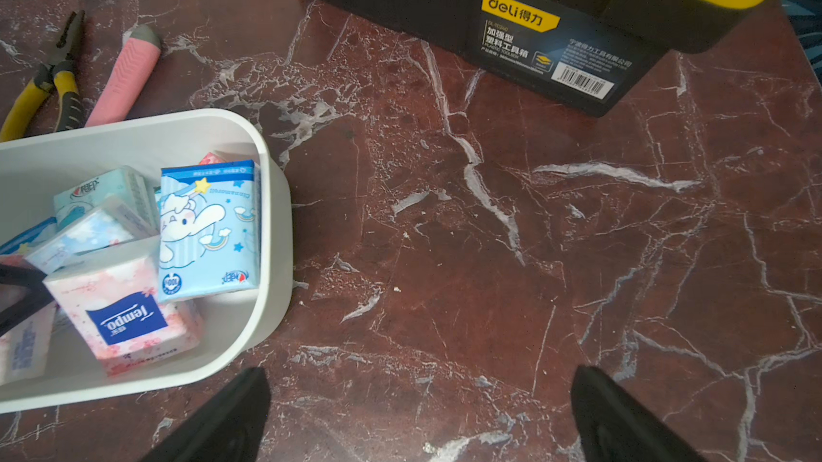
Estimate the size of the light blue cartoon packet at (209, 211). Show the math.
Physical size ≈ 7.2 cm
Edges: (209, 164), (209, 294)
Size in pixels = 294 − 164 = 130 px
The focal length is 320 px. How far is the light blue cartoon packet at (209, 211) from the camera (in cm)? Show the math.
Depth = focal length × physical size / size in pixels = 320 × 7.2 / 130 = 17.7 cm
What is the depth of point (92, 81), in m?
0.32
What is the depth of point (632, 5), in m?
0.17
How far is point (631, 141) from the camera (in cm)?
27.4
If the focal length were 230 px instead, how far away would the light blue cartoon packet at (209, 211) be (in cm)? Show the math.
Depth = focal length × physical size / size in pixels = 230 × 7.2 / 130 = 12.7 cm
